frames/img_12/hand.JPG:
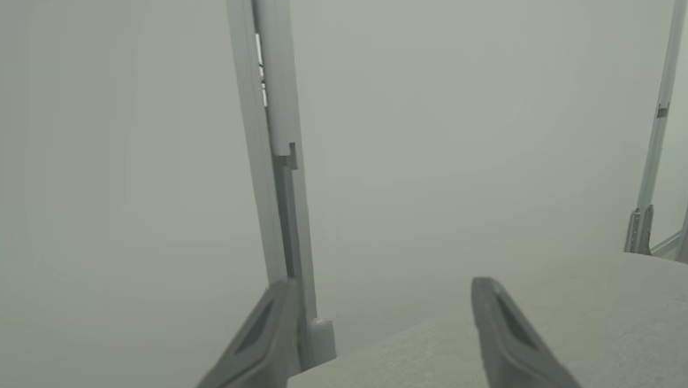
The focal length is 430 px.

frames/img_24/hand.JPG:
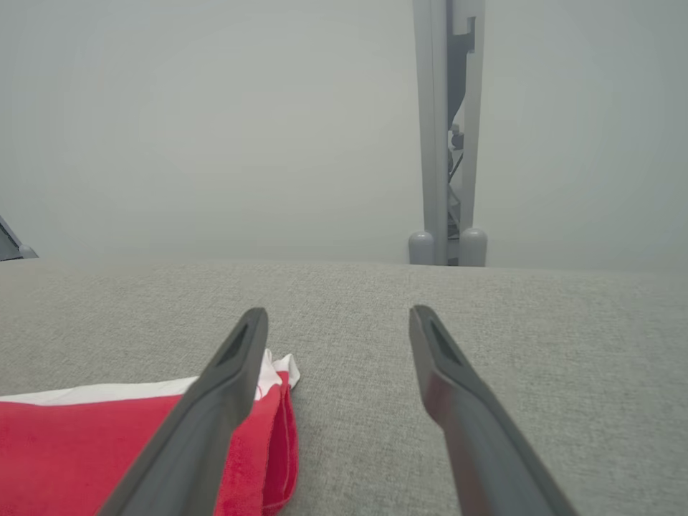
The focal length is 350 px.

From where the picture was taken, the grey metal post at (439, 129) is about 48.0 centimetres away.
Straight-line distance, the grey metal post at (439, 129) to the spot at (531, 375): 38.6 centimetres.
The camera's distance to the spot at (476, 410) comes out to 7.1 centimetres.
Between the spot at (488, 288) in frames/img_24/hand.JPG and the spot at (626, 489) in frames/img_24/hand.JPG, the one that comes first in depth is the spot at (626, 489) in frames/img_24/hand.JPG.
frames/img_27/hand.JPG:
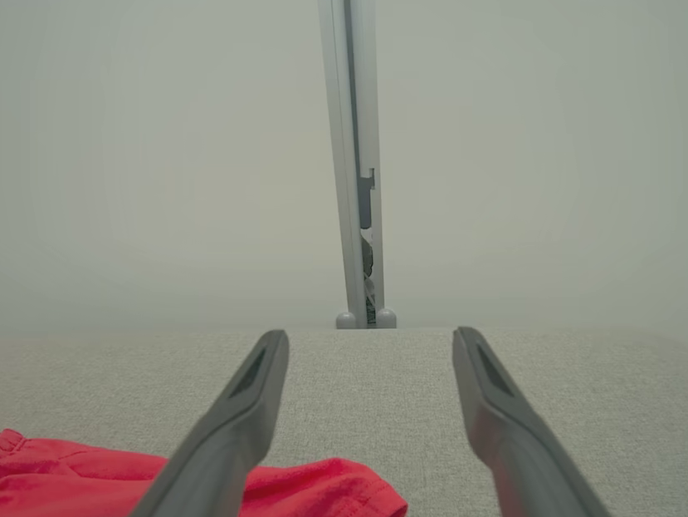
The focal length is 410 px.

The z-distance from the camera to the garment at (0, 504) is 23.4 centimetres.
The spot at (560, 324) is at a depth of 74.3 centimetres.
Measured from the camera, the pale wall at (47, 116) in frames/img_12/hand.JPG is 44.5 centimetres away.
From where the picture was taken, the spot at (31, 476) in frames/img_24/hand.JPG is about 13.5 centimetres away.
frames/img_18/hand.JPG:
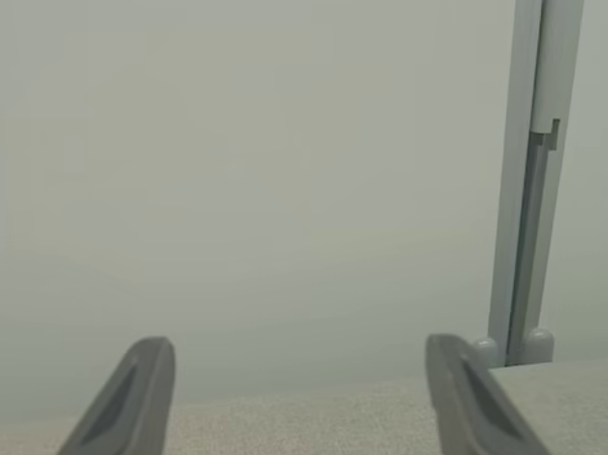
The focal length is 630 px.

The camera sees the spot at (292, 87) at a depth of 66.0 centimetres.
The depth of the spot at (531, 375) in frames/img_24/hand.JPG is 16.8 centimetres.
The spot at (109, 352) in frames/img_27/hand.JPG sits 47.3 centimetres from the camera.
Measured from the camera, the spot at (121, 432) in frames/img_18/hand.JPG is 7.9 centimetres away.
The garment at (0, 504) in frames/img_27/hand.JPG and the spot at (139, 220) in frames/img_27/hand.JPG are 57.7 centimetres apart.
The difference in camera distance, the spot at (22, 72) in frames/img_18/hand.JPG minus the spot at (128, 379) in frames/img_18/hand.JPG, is 52.6 centimetres.
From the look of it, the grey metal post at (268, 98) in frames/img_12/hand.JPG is 57.0 centimetres from the camera.
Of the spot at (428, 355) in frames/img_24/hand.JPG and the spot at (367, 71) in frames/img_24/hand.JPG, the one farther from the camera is the spot at (367, 71) in frames/img_24/hand.JPG.
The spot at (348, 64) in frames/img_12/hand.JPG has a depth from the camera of 60.5 centimetres.
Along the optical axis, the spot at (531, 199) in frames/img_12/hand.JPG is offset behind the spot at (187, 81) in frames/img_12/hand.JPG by 35.1 centimetres.
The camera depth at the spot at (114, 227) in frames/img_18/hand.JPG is 67.3 centimetres.
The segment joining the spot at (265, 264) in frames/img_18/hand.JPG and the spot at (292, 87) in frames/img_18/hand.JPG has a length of 19.2 centimetres.
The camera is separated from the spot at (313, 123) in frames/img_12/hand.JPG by 59.6 centimetres.
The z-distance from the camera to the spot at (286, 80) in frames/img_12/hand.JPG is 57.0 centimetres.
